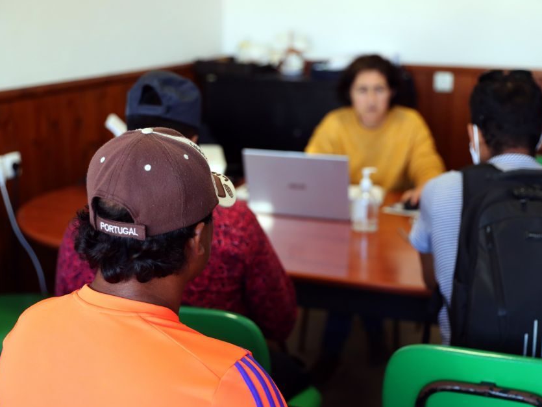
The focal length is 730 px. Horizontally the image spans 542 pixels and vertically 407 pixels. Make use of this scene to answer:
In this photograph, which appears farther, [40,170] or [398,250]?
[40,170]

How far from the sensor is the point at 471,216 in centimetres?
166

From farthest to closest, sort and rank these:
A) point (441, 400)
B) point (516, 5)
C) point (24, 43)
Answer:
point (516, 5)
point (24, 43)
point (441, 400)

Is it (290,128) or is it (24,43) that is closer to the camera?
(24,43)

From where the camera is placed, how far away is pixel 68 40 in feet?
10.8

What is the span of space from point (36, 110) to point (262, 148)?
5.75 feet

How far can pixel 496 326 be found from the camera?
63.7 inches

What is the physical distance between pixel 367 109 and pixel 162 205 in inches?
91.3

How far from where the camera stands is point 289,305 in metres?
1.96

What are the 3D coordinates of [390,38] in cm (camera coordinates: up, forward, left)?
(102, 446, -74)

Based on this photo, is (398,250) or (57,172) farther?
(57,172)

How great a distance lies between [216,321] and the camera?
164 cm

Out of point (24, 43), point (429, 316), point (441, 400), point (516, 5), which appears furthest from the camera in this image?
point (516, 5)

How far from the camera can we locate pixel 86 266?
1.74 metres

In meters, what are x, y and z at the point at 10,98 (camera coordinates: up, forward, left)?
(0.42, 2.96, 1.06)

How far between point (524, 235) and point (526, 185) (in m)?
0.13

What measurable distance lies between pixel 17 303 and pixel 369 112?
1.68 meters

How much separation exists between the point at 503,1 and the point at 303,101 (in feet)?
4.22

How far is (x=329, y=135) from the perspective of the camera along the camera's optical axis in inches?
132

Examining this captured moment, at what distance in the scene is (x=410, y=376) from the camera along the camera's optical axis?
1.51m

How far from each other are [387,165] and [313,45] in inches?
64.7

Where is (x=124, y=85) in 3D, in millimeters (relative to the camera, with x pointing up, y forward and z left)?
(596, 3689, 739)

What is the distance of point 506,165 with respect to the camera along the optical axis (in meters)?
1.78
